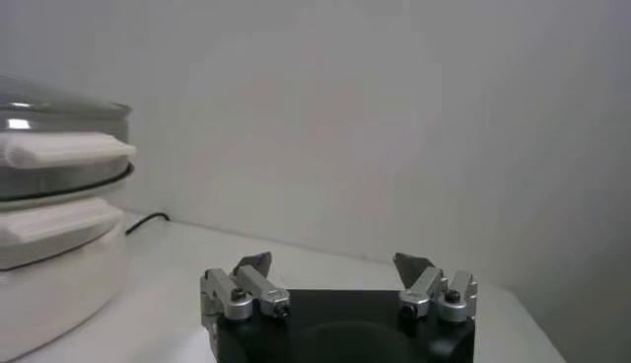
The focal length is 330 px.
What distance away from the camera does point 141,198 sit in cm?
64.4

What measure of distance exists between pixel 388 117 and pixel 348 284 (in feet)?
0.854

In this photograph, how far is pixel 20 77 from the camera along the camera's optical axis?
65.8 centimetres

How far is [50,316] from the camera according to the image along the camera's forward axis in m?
0.283

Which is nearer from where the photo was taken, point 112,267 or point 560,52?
point 112,267

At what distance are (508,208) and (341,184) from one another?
26.0 centimetres

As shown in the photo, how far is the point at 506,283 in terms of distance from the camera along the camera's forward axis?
519 millimetres

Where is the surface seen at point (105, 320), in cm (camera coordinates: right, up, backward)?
(-22.1, -13.9, -33.4)

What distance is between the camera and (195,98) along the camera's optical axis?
582mm

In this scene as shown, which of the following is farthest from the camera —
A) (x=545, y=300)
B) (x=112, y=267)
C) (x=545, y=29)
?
(x=545, y=300)

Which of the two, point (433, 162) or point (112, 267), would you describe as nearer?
point (112, 267)

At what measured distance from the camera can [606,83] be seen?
441 millimetres

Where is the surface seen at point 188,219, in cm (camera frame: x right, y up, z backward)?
(-25.1, -6.6, -62.8)

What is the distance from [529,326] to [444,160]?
25.0 cm

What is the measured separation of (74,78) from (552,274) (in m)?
0.916

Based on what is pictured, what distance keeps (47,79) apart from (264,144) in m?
0.474

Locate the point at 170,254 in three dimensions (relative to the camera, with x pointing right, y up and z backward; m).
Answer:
(-0.225, -0.104, -0.492)

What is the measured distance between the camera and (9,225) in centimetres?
22.8

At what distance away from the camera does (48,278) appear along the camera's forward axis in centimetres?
27.6

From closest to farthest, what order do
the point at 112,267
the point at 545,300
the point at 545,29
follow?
1. the point at 112,267
2. the point at 545,29
3. the point at 545,300

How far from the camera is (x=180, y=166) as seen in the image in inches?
24.09

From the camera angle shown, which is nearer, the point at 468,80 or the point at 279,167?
the point at 468,80

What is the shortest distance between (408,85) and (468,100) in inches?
3.57
